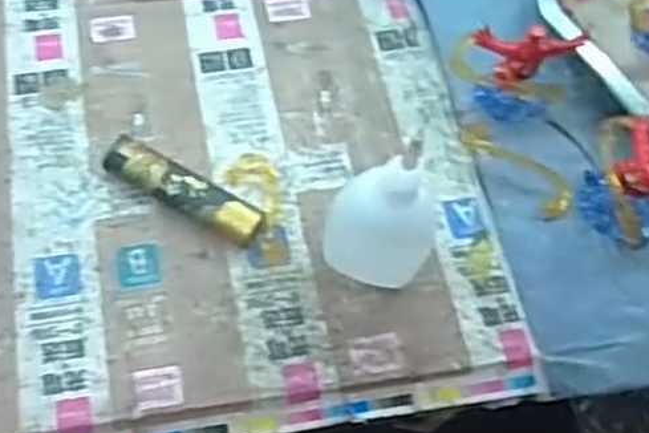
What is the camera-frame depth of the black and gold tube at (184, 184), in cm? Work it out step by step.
Edge pixels: (108, 149), (258, 233)
Physical span parallel to the image plane ≈ 8.0 cm
Span in the image = √((258 − 108)² + (233 − 149)²) = 172 px
Focal length ≈ 820 px
Distance = focal length × physical span / span in the image = 820 × 8.0 / 172 = 38.1 cm
